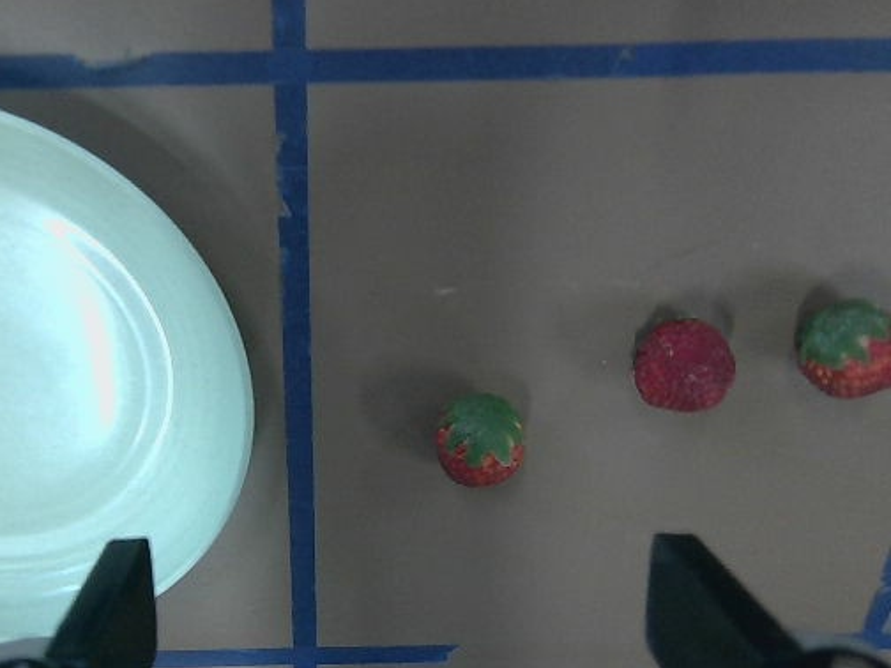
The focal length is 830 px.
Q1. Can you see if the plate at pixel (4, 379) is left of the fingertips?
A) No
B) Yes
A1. B) Yes

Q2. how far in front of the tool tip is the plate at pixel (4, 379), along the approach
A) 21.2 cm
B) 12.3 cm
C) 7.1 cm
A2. B) 12.3 cm

